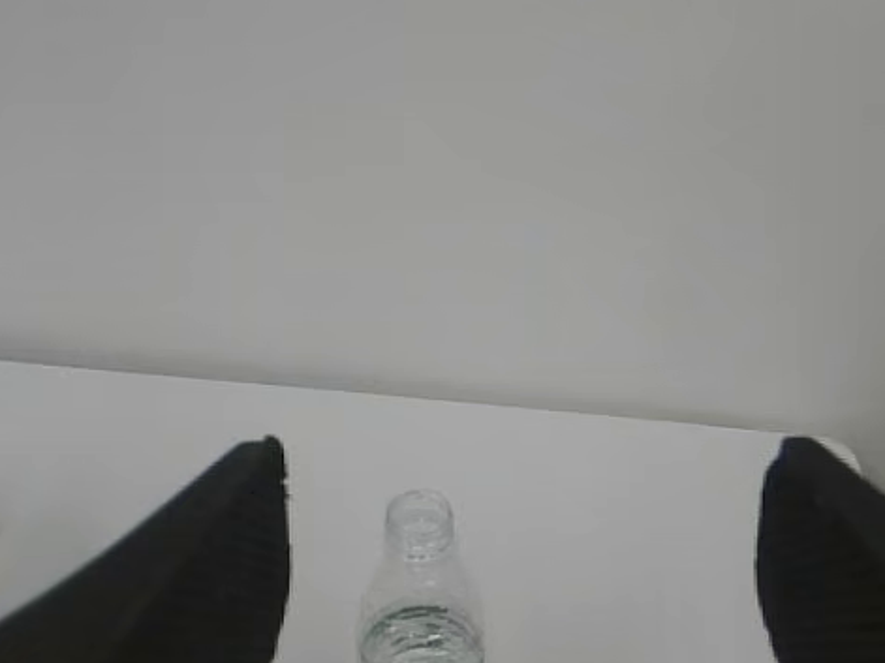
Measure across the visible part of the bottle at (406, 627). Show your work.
True size ≈ 5.0 cm
Edges: (359, 627), (480, 627)
Size in pixels = 480 − 359 = 121 px
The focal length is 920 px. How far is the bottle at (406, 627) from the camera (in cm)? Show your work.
Depth = focal length × true size / size in pixels = 920 × 5.0 / 121 = 38.0 cm
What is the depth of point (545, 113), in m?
0.588
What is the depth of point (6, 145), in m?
0.634
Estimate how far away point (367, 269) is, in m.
0.666
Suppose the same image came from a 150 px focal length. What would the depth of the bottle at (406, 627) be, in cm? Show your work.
Depth = focal length × true size / size in pixels = 150 × 5.0 / 121 = 6.2 cm
